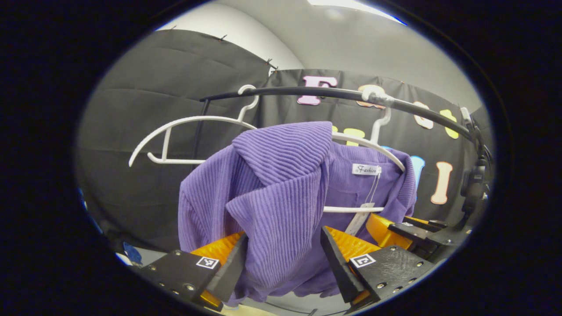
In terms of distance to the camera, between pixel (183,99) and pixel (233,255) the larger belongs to pixel (183,99).
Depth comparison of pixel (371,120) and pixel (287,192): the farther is pixel (371,120).
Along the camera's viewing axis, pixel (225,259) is 7.2 cm out.
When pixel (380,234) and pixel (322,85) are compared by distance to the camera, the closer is pixel (380,234).
